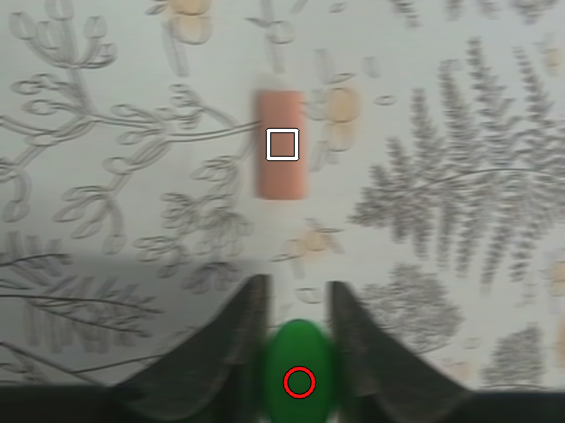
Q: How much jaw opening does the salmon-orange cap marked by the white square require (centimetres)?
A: 1.3 centimeters
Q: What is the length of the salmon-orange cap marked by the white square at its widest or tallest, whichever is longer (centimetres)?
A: 3.1 centimeters
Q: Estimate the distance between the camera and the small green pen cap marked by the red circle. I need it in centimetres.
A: 11.1 centimeters
